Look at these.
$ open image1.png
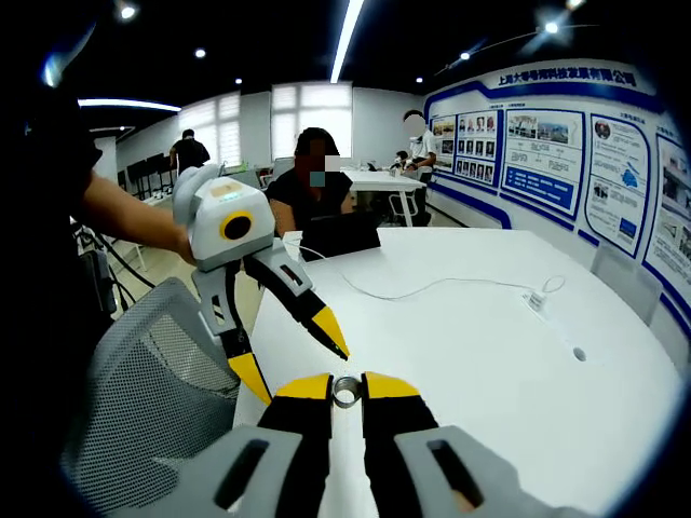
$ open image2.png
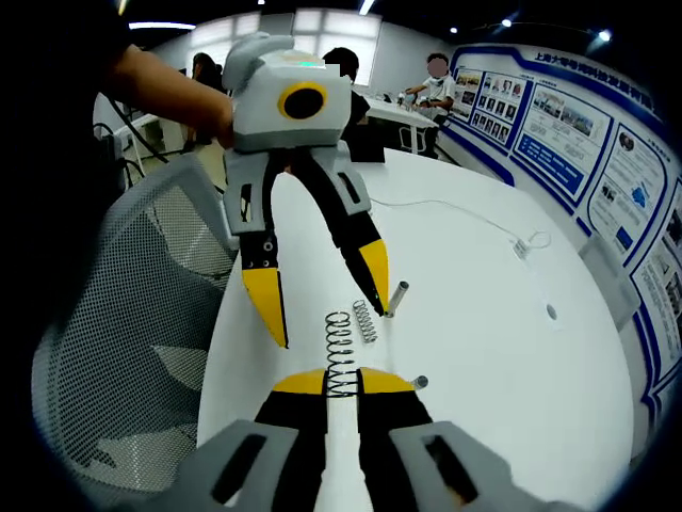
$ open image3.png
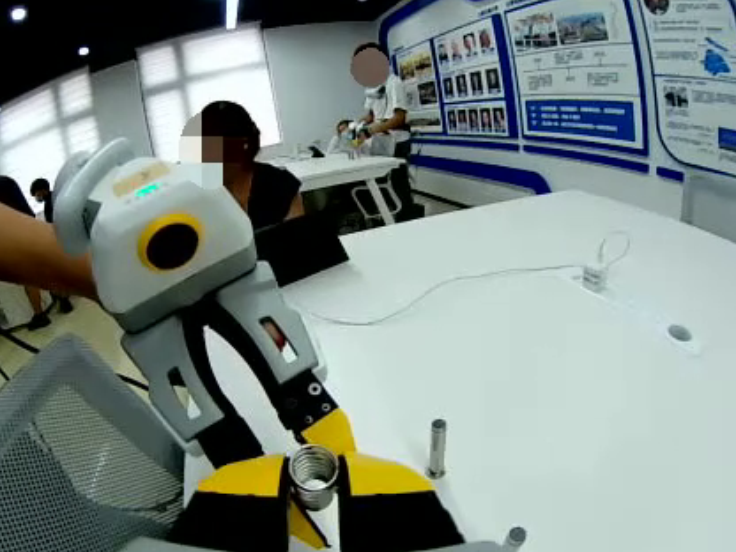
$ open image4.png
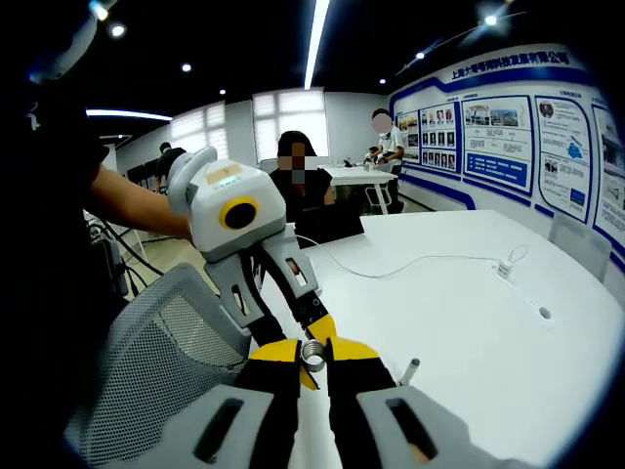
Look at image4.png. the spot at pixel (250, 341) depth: 0.311 meters
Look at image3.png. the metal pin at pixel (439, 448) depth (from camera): 0.255 meters
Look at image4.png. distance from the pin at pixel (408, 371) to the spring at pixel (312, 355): 0.158 meters
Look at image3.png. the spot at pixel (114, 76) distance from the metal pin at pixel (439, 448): 5.079 meters
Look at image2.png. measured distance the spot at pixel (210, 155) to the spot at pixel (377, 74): 3.392 meters
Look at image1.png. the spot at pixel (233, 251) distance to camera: 0.175 meters
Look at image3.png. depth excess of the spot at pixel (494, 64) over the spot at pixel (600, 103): 0.795 meters
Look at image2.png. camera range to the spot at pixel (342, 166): 0.149 meters
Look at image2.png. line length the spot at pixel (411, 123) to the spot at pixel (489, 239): 1.897 meters
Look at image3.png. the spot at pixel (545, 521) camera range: 0.209 meters
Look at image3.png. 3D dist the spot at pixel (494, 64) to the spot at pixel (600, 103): 1.127 meters
